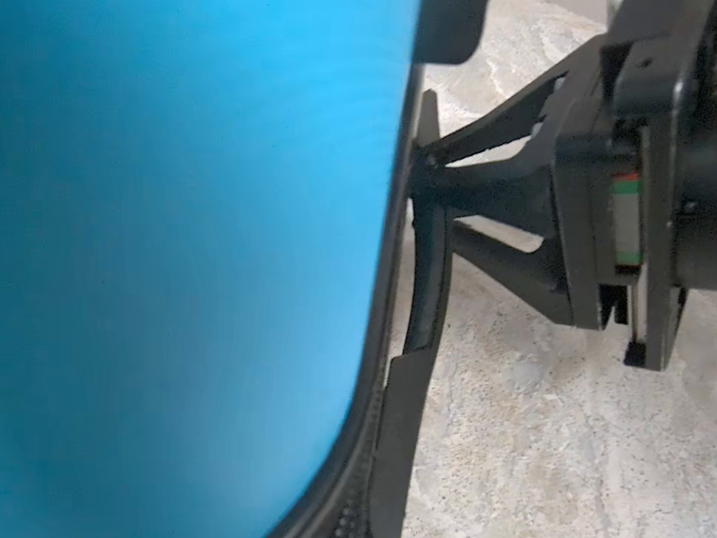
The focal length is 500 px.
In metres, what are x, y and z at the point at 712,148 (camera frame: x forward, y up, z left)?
(0.140, 0.027, -0.091)

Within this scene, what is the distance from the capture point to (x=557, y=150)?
0.143 meters

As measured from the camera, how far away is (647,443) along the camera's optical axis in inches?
8.47

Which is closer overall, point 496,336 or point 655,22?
point 655,22

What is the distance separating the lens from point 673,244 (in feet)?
0.481

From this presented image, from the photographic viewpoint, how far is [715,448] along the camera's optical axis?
217 millimetres

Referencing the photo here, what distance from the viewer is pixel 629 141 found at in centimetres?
13.5

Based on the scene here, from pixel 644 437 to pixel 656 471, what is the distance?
0.015 meters

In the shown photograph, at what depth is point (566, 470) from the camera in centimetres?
20.1

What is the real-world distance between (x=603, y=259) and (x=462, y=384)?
93 millimetres

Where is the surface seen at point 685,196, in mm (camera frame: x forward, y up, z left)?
(143, 17, -87)

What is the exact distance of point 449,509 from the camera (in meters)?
0.184

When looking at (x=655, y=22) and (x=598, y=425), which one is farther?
(x=598, y=425)

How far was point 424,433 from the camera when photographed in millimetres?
206

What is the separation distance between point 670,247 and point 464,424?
10.4 centimetres

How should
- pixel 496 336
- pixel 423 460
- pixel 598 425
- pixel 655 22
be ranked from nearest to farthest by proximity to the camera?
1. pixel 655 22
2. pixel 423 460
3. pixel 598 425
4. pixel 496 336

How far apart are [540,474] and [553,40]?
0.459 meters

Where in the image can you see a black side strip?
[397,444]
